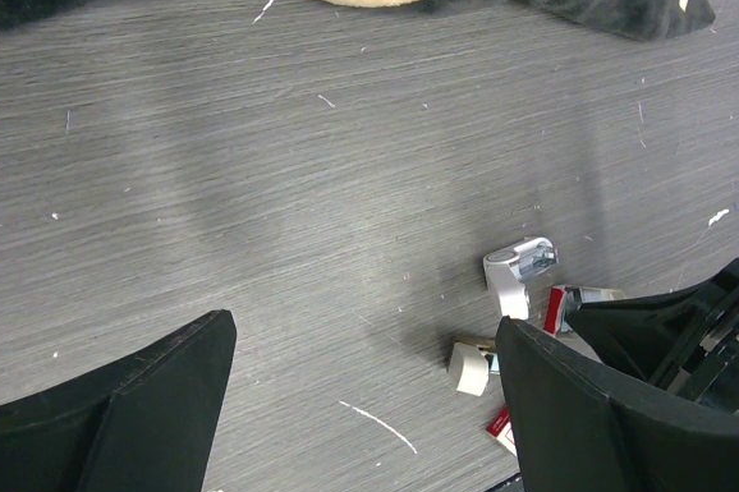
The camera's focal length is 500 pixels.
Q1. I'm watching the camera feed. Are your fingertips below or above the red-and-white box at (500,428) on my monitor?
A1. above

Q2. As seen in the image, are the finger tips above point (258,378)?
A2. yes

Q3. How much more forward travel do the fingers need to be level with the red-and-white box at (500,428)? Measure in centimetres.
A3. 6.6 cm

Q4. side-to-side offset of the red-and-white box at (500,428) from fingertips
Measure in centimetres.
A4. 10.2 cm to the right

